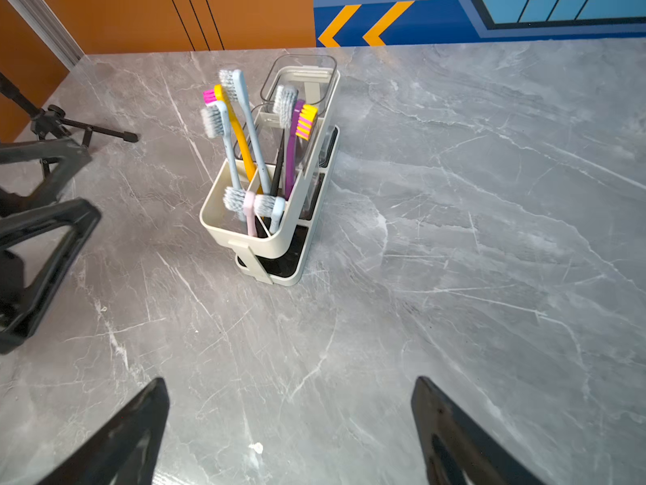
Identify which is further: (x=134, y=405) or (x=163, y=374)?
(x=163, y=374)

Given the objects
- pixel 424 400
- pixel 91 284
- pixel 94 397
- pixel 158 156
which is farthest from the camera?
pixel 158 156

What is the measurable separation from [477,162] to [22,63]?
903 millimetres

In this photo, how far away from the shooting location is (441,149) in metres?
0.385

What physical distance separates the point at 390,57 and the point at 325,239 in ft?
1.109

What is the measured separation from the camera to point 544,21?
45.6 cm

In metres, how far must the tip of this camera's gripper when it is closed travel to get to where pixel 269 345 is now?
0.210

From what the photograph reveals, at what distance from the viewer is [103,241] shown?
1.178 feet

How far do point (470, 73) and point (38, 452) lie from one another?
71.6 cm

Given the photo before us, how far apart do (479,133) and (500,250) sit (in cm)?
16.1

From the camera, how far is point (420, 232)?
1.108 feet

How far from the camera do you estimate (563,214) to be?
33.7 cm

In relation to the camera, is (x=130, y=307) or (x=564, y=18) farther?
(x=564, y=18)

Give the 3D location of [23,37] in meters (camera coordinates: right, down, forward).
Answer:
(-0.649, -0.413, 0.501)

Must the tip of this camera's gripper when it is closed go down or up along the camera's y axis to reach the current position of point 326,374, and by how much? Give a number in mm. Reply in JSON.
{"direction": "down", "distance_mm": 75}

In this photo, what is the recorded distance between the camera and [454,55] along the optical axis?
18.13 inches

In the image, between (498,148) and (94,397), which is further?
(498,148)

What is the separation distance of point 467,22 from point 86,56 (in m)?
0.806

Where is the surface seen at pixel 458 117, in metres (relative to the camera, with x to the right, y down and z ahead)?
(0.187, -0.165, 0.407)

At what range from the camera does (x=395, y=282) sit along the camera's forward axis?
314 mm

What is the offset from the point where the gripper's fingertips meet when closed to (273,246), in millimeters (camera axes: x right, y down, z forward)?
(-31, -46, 132)

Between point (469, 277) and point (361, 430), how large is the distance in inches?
7.18

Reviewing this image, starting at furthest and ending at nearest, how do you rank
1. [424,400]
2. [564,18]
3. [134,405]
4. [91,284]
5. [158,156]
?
[564,18] > [158,156] > [91,284] > [424,400] > [134,405]

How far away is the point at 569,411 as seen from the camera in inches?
10.33

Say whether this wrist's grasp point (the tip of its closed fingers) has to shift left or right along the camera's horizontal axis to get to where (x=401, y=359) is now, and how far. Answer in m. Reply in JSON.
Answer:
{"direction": "right", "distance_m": 0.087}

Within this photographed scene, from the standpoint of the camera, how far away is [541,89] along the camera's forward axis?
41.7cm

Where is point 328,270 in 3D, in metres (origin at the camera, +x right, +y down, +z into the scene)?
(0.004, 0.030, 0.324)
